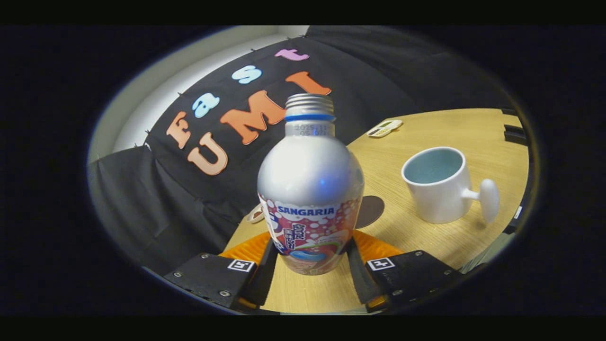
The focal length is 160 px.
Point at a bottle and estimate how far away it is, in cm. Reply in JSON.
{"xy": [310, 189], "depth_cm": 7.4}
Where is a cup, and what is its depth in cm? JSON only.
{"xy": [438, 184], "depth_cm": 9.2}
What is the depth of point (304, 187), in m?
0.07
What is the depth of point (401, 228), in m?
0.15
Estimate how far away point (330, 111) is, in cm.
8.2
